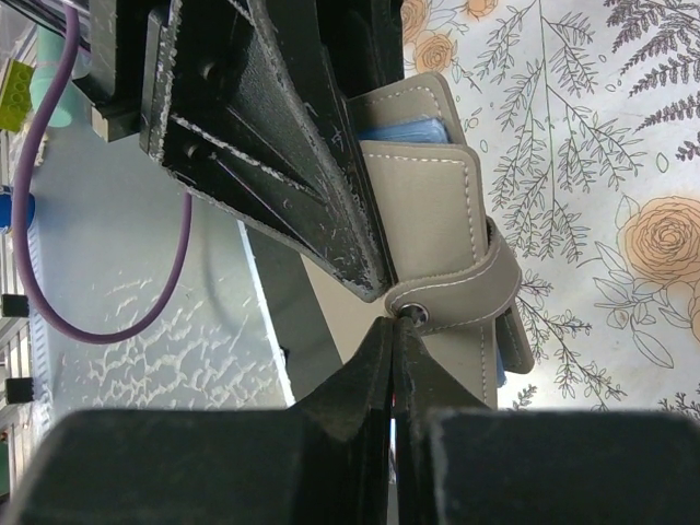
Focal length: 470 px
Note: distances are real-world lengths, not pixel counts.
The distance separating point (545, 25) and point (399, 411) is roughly 24.6 cm.
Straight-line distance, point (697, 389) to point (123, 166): 52.2 cm.
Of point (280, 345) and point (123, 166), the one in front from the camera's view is point (280, 345).
